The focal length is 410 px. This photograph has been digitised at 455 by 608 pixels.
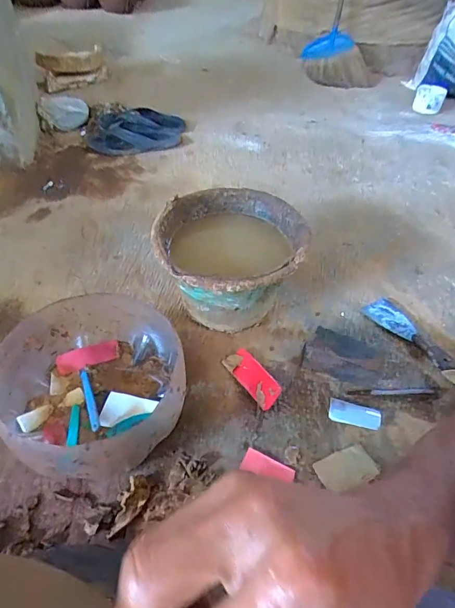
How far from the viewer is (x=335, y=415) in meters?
0.616

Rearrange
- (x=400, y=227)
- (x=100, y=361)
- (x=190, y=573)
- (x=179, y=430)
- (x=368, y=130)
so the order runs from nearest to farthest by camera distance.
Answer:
(x=190, y=573) < (x=179, y=430) < (x=100, y=361) < (x=400, y=227) < (x=368, y=130)

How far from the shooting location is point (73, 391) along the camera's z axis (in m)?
0.601

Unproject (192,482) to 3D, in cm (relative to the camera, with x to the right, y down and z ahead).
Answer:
(-4.7, 23.6, 53.9)

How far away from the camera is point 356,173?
3.572ft

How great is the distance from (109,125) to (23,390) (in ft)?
3.006

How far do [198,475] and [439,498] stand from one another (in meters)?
0.369

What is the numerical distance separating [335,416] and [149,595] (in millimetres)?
512

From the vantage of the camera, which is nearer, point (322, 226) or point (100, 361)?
point (100, 361)

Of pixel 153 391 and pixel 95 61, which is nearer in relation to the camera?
pixel 153 391

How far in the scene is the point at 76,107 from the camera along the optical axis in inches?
48.33

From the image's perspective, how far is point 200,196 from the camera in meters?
0.730

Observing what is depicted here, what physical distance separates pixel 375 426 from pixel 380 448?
0.034 m

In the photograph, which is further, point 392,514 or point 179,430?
point 179,430

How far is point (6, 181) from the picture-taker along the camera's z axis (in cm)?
102.5

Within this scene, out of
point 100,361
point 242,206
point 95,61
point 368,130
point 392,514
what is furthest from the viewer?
point 95,61

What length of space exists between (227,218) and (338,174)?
49.2cm

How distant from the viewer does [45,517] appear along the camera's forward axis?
50.3 cm

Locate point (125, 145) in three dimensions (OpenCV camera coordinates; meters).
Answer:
(-0.289, -0.451, 1.155)

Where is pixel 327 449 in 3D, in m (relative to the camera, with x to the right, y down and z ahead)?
(0.144, 0.208, 0.582)

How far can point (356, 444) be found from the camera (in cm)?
58.7

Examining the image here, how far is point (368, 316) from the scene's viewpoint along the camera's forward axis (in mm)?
755

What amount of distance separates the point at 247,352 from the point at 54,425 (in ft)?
1.021
